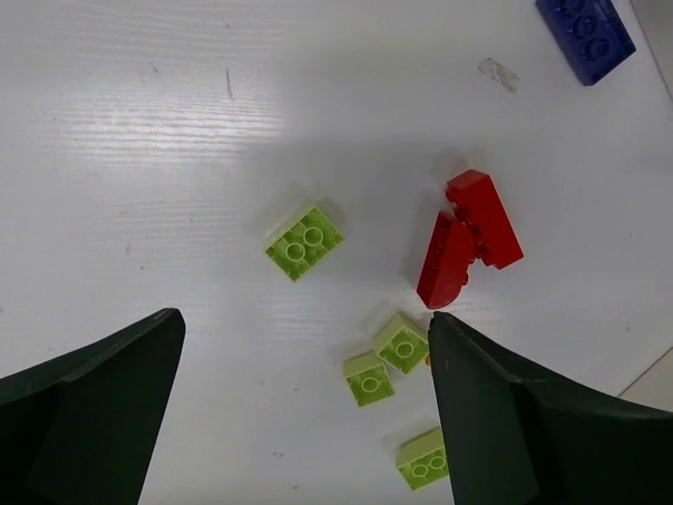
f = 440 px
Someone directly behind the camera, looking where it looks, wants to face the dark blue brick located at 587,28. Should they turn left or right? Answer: right
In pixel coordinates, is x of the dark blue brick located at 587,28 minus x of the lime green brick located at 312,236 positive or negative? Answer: positive
